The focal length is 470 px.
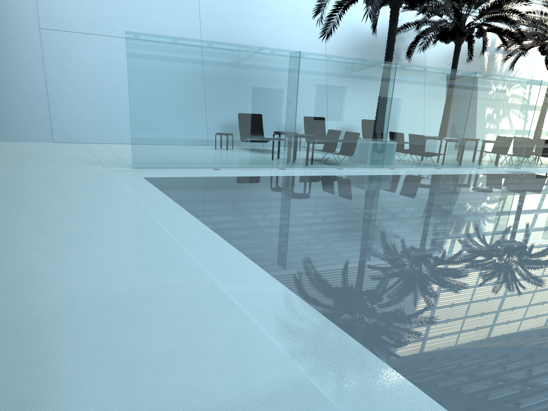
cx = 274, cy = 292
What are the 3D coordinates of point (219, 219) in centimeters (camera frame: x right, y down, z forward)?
(-74, -98, 632)

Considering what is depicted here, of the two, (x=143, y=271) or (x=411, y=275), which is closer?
(x=143, y=271)

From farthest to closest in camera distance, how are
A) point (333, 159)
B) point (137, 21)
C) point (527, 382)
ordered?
point (137, 21) → point (333, 159) → point (527, 382)

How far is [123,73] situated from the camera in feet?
49.6

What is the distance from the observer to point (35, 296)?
3.49 m

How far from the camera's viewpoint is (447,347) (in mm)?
3179

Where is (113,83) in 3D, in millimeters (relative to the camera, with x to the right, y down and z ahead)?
(-5165, -6738, 15035)

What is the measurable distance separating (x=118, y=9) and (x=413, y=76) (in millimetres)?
9547

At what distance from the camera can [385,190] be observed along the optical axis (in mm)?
9545

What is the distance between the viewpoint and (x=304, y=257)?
4921 millimetres

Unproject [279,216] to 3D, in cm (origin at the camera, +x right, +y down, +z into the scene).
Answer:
(8, -109, 671)

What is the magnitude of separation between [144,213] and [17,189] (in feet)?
8.42

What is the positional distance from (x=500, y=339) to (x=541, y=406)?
33.1 inches

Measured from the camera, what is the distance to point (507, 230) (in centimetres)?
668

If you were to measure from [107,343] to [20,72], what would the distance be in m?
14.6

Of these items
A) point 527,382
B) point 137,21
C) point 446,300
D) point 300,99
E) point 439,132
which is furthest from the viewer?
point 137,21

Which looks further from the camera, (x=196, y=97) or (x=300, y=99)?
(x=300, y=99)

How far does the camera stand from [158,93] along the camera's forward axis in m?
9.86

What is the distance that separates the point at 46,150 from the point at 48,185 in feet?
18.4

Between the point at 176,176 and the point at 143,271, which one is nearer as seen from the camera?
the point at 143,271

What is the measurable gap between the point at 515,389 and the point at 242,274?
241cm

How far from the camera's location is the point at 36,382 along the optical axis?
96.5 inches

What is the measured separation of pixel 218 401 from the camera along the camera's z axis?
2.38 metres
